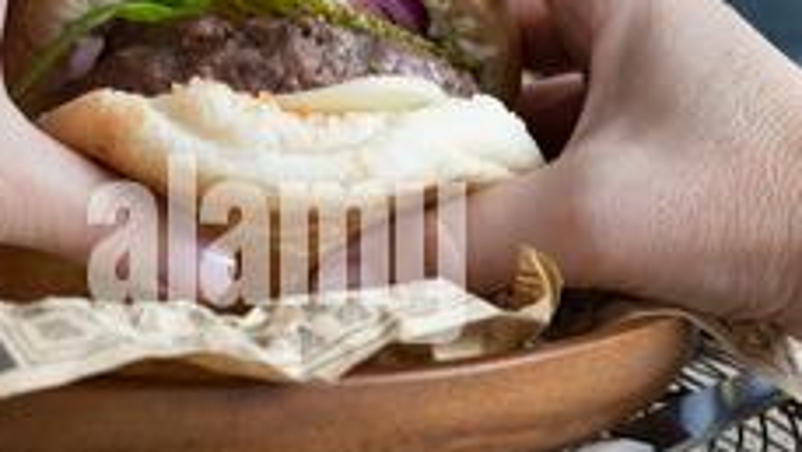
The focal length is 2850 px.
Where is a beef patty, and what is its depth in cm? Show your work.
Pixel: (257, 57)
Edges: (103, 54), (474, 82)
Apparent size = sqrt((474 - 103)^2 + (82 - 54)^2) = 372 px
True size: about 8.4 cm
Depth = focal length * true size / apparent size = 2850 * 8.4 / 372 = 64.4 cm
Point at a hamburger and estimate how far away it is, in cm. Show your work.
Pixel: (264, 43)
Edges: (12, 36), (516, 43)
Apparent size = sqrt((516 - 12)^2 + (43 - 36)^2) = 504 px
True size: about 11.6 cm
Depth = focal length * true size / apparent size = 2850 * 11.6 / 504 = 65.6 cm
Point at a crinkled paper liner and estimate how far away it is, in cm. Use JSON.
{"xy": [194, 331], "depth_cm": 55.5}
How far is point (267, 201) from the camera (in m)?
0.61
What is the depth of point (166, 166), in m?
0.61
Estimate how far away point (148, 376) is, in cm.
55.0
